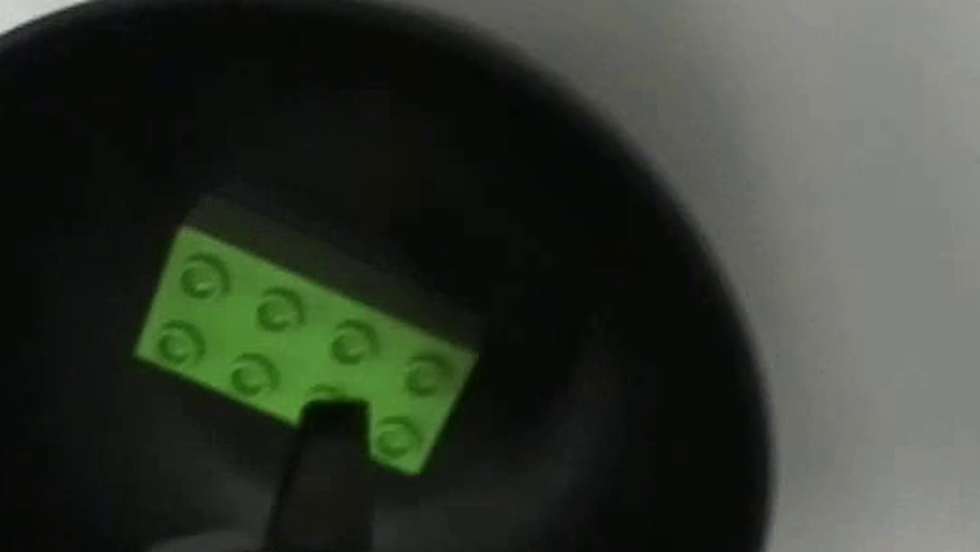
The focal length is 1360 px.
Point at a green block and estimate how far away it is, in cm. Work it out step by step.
Location: (251, 331)
Edges: (164, 271), (453, 403)
Apparent span = sqrt((453 - 164)**2 + (403 - 271)**2) = 318 px
Physical span ~ 5.8 cm
Depth = focal length * physical span / apparent span = 1360 * 5.8 / 318 = 24.8 cm
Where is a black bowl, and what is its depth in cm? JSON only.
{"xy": [21, 452], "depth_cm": 28.3}
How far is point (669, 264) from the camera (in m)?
0.226
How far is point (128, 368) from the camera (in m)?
0.297
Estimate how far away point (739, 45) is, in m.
0.257
